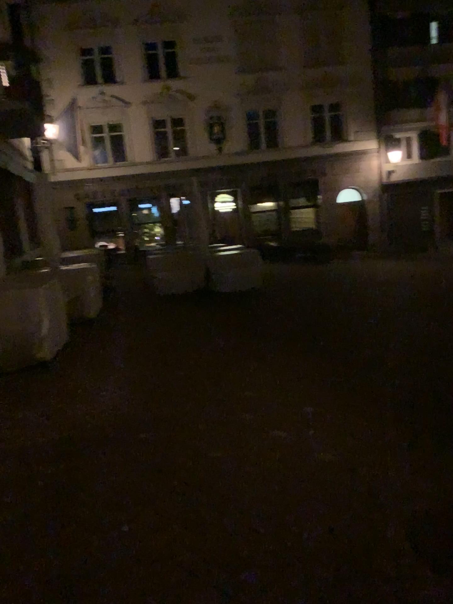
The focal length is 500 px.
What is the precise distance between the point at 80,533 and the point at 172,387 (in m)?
2.24

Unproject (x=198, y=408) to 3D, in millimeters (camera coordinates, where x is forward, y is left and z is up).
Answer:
(4234, 230, -952)

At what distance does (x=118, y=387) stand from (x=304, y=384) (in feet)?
5.81

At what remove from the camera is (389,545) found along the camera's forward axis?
95.2 inches

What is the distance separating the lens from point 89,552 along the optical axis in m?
2.42

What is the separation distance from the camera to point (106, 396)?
4531mm

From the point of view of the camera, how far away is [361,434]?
12.0ft

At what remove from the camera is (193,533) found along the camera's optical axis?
8.36 ft

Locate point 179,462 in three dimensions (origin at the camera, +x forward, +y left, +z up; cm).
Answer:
(328, 30, -109)

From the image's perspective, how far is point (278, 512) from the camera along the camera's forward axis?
2.71 metres

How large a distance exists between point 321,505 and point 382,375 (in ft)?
7.68

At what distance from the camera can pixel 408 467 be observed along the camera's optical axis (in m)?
3.18

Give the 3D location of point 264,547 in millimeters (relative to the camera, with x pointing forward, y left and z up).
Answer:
(2426, -188, -1219)

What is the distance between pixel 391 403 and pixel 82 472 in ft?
8.28

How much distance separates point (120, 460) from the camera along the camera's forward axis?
3326 millimetres

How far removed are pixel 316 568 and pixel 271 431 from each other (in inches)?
58.6

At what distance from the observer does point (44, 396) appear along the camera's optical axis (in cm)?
454
